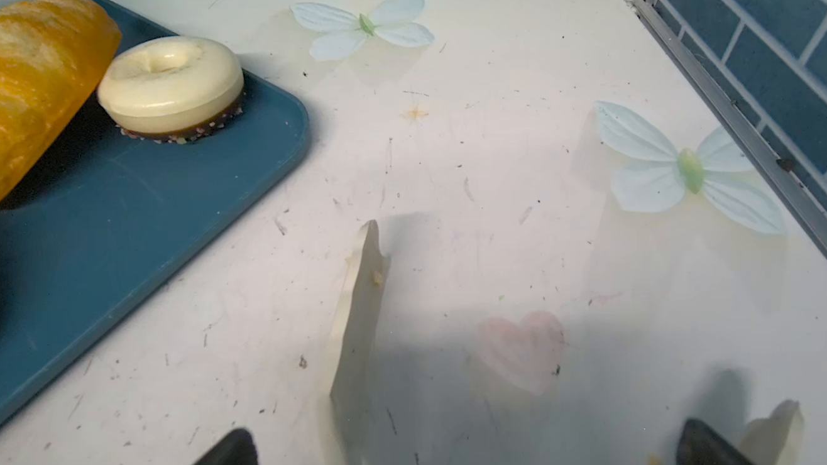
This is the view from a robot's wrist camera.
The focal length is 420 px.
Q: In the camera view, is neither 'the gripper is left of the croissant at (19, 61)' nor 'the croissant at (19, 61) is right of the gripper' false?
A. yes B. no
A: B. no
Q: Would a sideways shift to the camera's left take the gripper away from or toward the croissant at (19, 61)?
A. toward B. away from
A: A. toward
Q: Right or left: which direction should I push the tray at (116, 207) to close its gap with the photo's centre line?
A. left B. right
A: B. right
